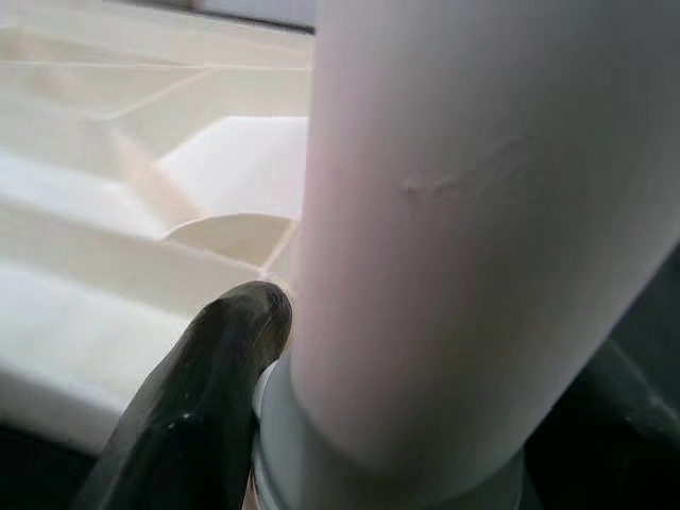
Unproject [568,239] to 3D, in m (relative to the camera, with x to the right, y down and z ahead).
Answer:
(0.025, -0.001, 0.046)

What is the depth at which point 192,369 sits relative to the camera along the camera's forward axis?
0.200 feet

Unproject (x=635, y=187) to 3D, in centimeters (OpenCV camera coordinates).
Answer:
(3.1, -0.6, 4.4)

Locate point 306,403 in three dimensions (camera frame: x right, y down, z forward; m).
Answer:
(-0.005, 0.022, 0.062)

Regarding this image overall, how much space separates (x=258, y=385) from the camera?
67 mm

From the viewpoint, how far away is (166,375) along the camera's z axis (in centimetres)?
6.1

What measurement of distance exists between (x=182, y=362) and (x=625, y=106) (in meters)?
0.062

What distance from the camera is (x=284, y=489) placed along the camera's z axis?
2.39 inches

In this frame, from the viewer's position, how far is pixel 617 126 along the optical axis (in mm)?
40

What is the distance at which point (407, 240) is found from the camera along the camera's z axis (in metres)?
0.050

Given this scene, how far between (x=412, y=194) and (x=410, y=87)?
0.037ft

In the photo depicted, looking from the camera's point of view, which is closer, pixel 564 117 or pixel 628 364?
pixel 564 117

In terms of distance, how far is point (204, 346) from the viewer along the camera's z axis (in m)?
0.065

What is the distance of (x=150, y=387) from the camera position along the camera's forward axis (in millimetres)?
60

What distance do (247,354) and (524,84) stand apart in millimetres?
52

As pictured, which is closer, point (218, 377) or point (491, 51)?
point (491, 51)

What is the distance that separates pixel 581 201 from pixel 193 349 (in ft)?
0.180

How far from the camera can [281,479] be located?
0.200 ft

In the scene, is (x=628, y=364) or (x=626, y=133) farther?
(x=628, y=364)
